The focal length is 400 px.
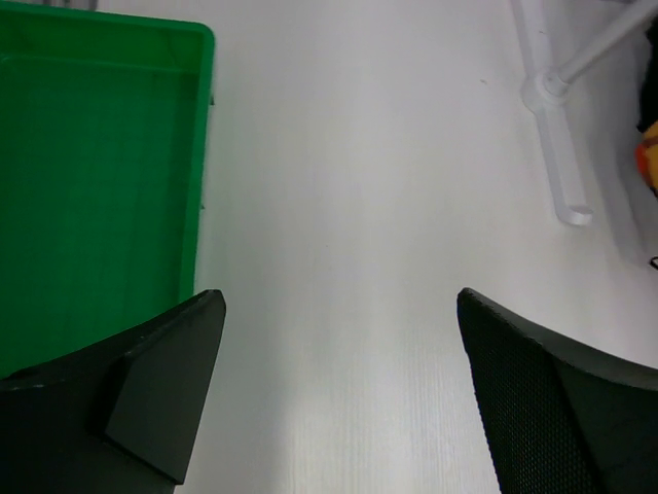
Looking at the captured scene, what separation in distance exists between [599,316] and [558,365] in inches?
18.32

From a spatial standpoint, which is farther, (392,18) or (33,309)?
(392,18)

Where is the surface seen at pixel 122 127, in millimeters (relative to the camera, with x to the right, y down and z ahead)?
(-228, -130, 429)

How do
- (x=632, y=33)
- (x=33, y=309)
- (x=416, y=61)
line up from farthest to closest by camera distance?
1. (x=416, y=61)
2. (x=632, y=33)
3. (x=33, y=309)

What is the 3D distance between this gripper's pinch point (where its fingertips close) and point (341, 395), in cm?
27.5

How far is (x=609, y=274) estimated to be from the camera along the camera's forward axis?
47.7 cm

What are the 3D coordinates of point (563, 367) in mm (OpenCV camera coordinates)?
(45, 24, 78)

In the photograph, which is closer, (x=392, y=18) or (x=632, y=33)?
(x=632, y=33)

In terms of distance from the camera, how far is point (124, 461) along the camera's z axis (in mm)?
84

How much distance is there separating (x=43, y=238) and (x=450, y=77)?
0.500 metres

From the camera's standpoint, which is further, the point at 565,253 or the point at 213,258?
the point at 565,253

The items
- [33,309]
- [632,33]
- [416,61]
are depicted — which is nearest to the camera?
[33,309]

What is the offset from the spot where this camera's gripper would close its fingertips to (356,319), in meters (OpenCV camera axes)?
(0.022, 0.055, 0.266)

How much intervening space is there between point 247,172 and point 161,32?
16.4cm

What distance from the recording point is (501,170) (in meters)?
0.492

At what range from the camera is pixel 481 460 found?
0.397 metres

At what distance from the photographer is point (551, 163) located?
1.624ft

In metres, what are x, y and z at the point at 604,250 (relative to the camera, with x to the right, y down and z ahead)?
(0.329, 0.004, 0.485)

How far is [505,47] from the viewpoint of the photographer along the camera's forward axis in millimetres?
546

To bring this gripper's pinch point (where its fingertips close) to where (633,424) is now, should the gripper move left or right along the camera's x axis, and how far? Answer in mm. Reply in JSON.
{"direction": "right", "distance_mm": 44}

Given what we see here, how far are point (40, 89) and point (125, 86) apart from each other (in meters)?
0.085

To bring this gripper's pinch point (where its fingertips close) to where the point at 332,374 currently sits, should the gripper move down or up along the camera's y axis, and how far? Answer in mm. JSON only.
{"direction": "down", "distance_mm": 106}

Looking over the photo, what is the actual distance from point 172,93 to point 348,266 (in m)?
0.276

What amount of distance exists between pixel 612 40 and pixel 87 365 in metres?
0.550

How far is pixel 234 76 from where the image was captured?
469 mm

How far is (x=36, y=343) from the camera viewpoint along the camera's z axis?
1.189 feet

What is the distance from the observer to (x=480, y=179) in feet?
1.586
